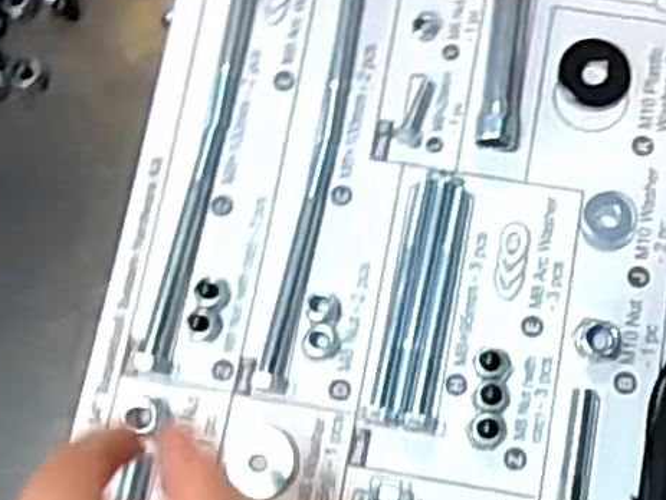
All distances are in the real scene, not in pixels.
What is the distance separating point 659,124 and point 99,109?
0.242 metres

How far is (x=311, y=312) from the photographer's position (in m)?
0.367

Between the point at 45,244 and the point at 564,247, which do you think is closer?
the point at 564,247

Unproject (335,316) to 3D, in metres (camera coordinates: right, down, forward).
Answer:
(0.002, 0.027, 0.369)

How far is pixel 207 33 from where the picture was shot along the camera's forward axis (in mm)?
405

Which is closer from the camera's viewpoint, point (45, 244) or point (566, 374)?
point (566, 374)

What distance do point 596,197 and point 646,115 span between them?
4.2cm

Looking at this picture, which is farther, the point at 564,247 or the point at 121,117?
the point at 121,117

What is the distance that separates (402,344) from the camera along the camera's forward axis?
36.5 centimetres

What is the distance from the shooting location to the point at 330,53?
15.74 inches

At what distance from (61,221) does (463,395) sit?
0.190 meters

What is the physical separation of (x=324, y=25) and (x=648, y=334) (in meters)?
0.190

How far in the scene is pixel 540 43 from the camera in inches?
15.21

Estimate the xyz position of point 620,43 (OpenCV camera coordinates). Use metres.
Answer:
(0.123, -0.088, 0.384)

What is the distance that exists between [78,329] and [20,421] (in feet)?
0.142

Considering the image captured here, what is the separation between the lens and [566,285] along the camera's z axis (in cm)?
36.3

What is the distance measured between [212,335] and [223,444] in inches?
1.73

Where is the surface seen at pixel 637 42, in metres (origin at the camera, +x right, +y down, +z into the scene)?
(0.130, -0.088, 0.383)

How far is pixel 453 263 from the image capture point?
371 mm

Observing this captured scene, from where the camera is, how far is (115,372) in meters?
0.374

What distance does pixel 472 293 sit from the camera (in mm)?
367
